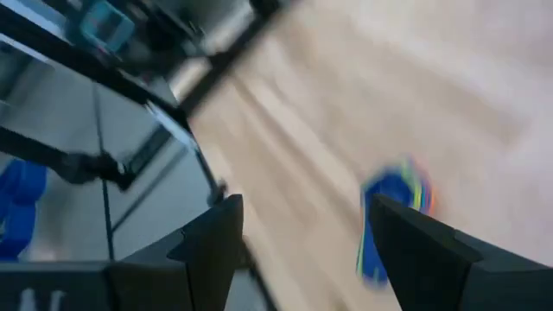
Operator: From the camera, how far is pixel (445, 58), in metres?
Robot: Pixel (445, 58) sits about 0.415 metres away.
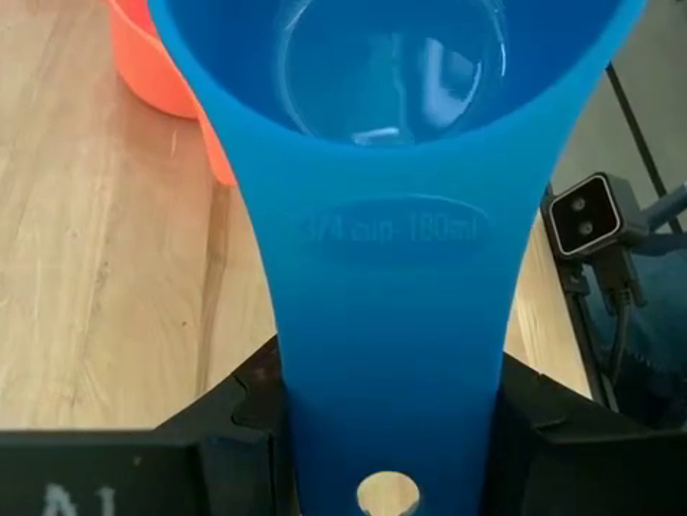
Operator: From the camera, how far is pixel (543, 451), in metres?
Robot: Pixel (543, 451) sits about 0.057 metres away.
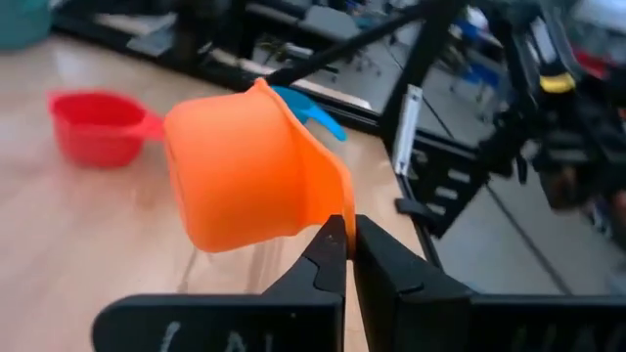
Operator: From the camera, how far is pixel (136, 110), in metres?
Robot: Pixel (136, 110) sits about 0.311 metres away.
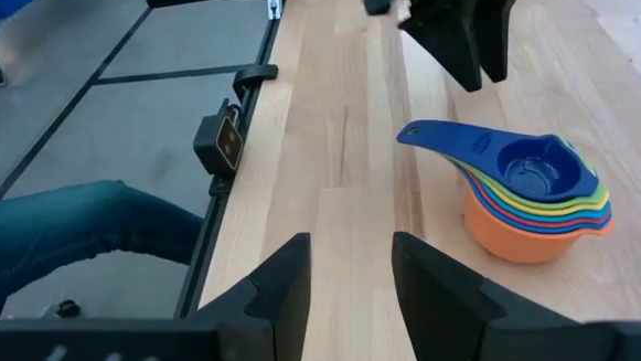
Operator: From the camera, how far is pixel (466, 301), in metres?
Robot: Pixel (466, 301) sits about 0.064 metres away.
